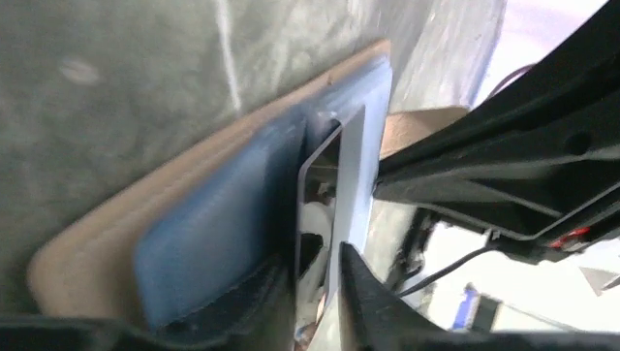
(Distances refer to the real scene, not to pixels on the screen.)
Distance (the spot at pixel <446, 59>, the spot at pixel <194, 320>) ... 30.1 cm
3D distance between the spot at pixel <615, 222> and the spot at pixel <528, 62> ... 53.1 cm
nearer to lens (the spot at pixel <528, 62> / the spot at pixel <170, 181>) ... the spot at pixel <170, 181>
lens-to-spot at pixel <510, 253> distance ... 41.0 cm
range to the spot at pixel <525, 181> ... 17.2 cm
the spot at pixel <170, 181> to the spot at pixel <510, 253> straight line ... 40.6 cm
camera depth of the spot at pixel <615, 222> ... 16.6 cm
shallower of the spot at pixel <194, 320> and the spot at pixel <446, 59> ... the spot at pixel <194, 320>
